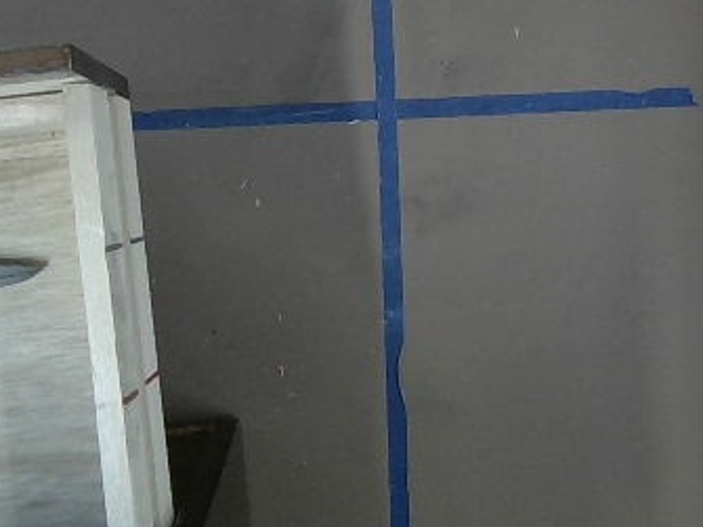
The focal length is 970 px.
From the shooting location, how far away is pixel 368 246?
0.491 meters

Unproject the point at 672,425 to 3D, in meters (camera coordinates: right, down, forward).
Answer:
(0.165, 0.083, 0.507)

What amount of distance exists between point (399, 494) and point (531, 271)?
133 mm

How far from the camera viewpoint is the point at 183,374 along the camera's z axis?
19.67 inches

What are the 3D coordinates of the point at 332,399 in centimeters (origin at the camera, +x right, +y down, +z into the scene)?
(-1.0, 6.9, 50.3)

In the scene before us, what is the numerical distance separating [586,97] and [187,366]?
0.241 meters

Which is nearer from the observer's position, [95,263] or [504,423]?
[95,263]

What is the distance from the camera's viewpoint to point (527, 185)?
0.487m

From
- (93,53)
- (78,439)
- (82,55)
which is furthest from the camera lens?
(93,53)

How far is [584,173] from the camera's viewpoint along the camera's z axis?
0.486 metres

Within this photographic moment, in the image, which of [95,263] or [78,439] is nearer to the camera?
[95,263]

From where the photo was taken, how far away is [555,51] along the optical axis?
47.7 centimetres

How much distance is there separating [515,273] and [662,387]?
0.317ft

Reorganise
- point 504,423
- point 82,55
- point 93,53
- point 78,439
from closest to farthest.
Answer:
point 82,55 → point 78,439 → point 93,53 → point 504,423

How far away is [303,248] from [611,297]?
0.519 feet

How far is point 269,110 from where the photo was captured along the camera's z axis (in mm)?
480

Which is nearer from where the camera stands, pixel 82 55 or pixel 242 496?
pixel 82 55

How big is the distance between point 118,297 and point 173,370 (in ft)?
0.539

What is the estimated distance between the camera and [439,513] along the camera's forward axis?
20.18 inches

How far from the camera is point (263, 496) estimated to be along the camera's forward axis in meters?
0.510

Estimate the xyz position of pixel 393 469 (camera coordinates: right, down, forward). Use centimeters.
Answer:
(2.2, 10.5, 50.9)

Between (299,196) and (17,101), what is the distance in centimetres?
17.2

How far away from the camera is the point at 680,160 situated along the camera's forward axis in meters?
0.486
